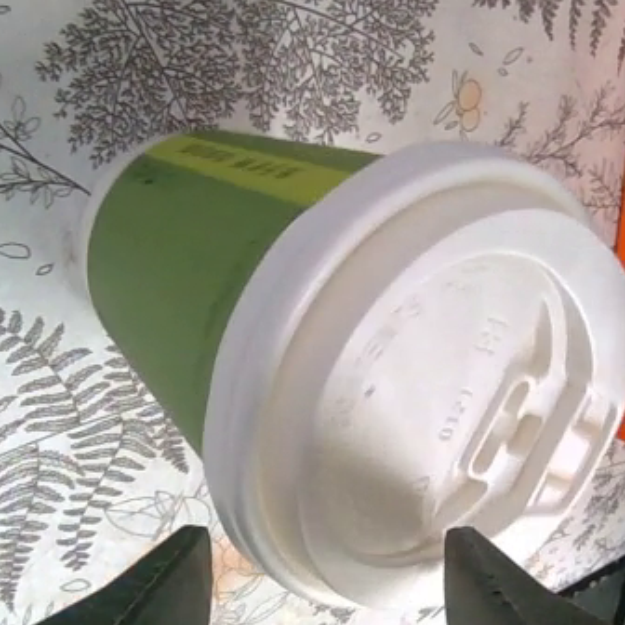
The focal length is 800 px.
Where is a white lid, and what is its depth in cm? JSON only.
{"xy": [423, 369], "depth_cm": 13.3}
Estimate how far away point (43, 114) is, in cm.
18.8
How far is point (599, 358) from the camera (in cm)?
15.4
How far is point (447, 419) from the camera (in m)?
0.143
